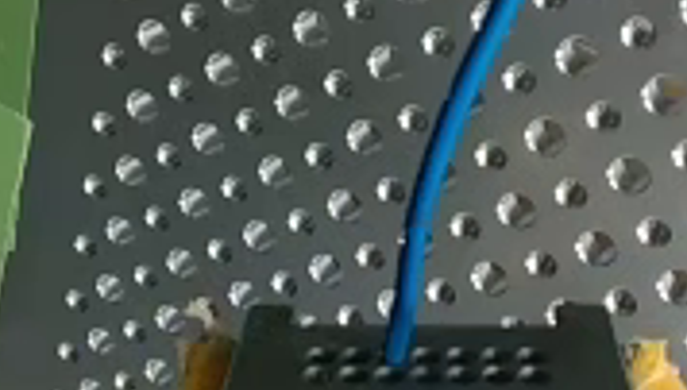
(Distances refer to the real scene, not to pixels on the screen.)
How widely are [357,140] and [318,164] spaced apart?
0.49 inches

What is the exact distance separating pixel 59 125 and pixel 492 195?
12.3 centimetres

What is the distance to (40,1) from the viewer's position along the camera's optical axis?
30.2 centimetres

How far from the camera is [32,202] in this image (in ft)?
1.093

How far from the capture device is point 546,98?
250 millimetres

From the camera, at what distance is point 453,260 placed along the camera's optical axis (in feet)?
0.912

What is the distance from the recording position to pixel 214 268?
0.312m

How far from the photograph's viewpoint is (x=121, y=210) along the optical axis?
319mm

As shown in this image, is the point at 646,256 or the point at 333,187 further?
the point at 333,187

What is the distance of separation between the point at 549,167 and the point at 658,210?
25 mm

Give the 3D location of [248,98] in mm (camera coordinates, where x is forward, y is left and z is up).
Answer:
(286, 23, 24)

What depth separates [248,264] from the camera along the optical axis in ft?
1.007

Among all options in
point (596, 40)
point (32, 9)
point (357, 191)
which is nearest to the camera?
point (596, 40)

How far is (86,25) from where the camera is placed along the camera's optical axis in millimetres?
299

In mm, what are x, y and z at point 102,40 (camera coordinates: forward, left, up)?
(299, 61, 39)

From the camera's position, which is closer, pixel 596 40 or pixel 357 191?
pixel 596 40

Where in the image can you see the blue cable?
(492,32)
